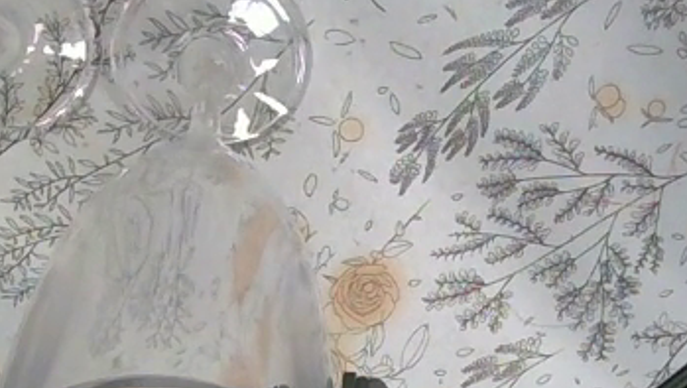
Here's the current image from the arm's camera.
1. Checking: how far is point (26, 48) from my camera right now (m)? Reply in plain English.
Around 0.306m.
2. What's the spatial distance between point (367, 134) and point (437, 81) (m)? Reply in plain English.
approx 0.033m
3. How far is point (26, 48) located from point (223, 113) (m)? Reply in plain English.
It comes to 0.072m.
4. Let me know the depth of point (367, 134). (in m) Reply in plain English.
Maybe 0.322m.
5. Measure point (124, 89) to point (186, 109), straight line. (in m) Reply in plain English.
Estimated: 0.023m.
6. Looking at this photo, what's the depth of point (32, 168) (m)? Reply in plain English.
The camera is 0.313m from point (32, 168).
7. What distance is point (186, 109) from the camera at (m)? Reply in plain English.
Roughly 0.315m from the viewpoint.
8. What's the camera depth reading for point (124, 89) (m)? Reply in plain English.
That's 0.312m.
